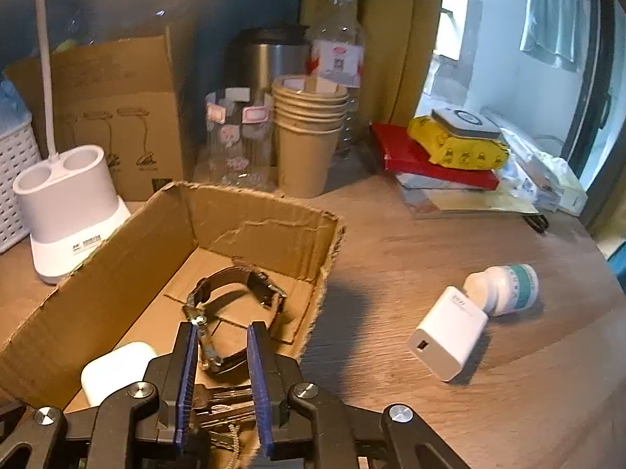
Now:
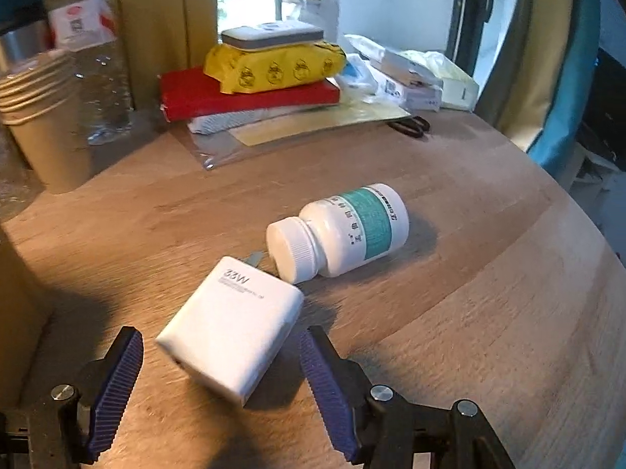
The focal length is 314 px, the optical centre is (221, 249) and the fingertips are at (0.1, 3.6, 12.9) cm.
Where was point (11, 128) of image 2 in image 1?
[282, 131]
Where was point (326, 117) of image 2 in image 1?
[487, 200]
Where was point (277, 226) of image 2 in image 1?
[478, 276]
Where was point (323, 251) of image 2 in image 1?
[498, 298]
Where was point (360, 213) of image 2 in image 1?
[519, 280]
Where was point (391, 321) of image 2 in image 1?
[515, 353]
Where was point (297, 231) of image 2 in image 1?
[490, 282]
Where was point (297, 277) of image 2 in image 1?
[484, 309]
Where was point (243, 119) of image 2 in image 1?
[434, 184]
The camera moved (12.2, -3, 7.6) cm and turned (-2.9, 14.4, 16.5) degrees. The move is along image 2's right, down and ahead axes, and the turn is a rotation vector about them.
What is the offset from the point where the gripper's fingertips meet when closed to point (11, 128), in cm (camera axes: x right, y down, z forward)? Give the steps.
Match in image 1: (282, 131)
Lens distortion: too large to triangulate
Depth ~ 19.6 cm
Right of the camera ~ -16.9 cm
Down from the camera ~ -9.7 cm
Offset = (right, down, depth) - fingertips = (-16.9, -9.7, 19.6) - (0.1, 3.6, 12.9) = (-17.0, -13.3, 6.7) cm
Between the fingers? no
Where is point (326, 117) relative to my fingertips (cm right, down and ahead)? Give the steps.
Match in image 1: (487, 200)
Lens distortion: too large to triangulate
Depth ~ 28.8 cm
Right of the camera ~ 10.7 cm
Down from the camera ~ -13.5 cm
Offset = (right, down, depth) - fingertips = (10.7, -13.5, 28.8) - (0.1, 3.6, 12.9) = (10.6, -17.1, 15.9) cm
Between the fingers? no
